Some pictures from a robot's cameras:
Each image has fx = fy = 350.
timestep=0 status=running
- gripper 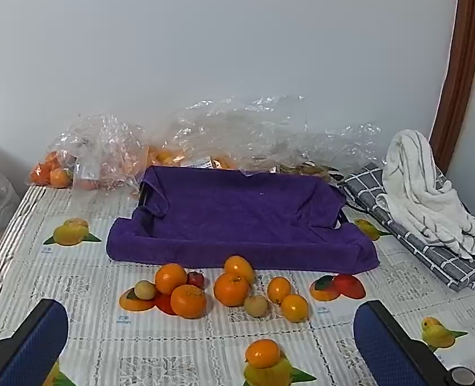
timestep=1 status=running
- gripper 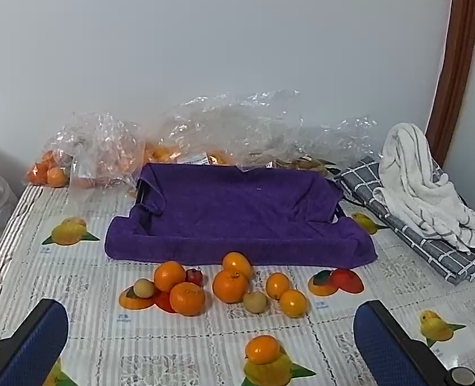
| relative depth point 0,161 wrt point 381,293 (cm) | 19.8 |
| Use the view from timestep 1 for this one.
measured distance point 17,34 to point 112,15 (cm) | 19.7 |
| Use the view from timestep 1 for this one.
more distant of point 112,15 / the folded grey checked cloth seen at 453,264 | point 112,15 |
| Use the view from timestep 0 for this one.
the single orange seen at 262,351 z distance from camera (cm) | 32.7 |
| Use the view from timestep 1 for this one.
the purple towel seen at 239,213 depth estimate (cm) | 56.1 |
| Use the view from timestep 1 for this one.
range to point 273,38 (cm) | 64.2 |
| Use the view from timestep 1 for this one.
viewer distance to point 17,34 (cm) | 52.1 |
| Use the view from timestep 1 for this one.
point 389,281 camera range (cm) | 46.5 |
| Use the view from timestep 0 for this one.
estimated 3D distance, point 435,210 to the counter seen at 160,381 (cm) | 50.8 |
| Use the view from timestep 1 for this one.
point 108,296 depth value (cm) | 38.7 |
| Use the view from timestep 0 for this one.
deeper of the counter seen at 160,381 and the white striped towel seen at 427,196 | white striped towel |
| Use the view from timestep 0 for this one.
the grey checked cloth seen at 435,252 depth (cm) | 50.2 |
